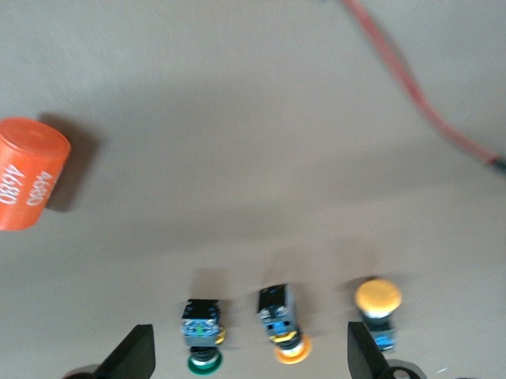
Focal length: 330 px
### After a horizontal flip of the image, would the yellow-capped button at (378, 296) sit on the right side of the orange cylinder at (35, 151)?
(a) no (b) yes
(a)

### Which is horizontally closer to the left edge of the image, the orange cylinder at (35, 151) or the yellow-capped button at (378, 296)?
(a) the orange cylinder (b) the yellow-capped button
(a)

